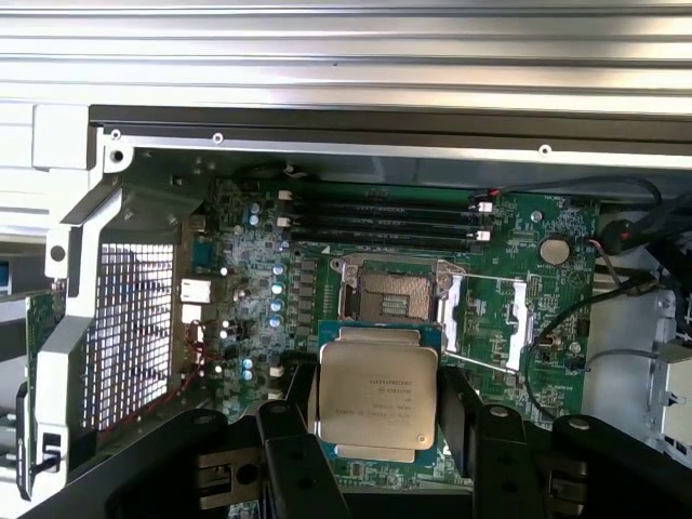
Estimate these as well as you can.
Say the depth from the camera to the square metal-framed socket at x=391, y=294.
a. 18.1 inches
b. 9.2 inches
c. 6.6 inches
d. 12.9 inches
d.
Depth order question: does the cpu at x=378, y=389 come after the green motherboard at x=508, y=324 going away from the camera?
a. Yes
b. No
b.
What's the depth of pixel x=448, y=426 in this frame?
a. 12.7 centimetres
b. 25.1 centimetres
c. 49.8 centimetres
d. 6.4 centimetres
a.
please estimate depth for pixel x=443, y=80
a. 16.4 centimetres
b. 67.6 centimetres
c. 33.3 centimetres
c.
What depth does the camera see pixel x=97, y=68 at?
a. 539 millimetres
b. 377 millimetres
b.
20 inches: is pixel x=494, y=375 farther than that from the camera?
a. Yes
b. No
b.
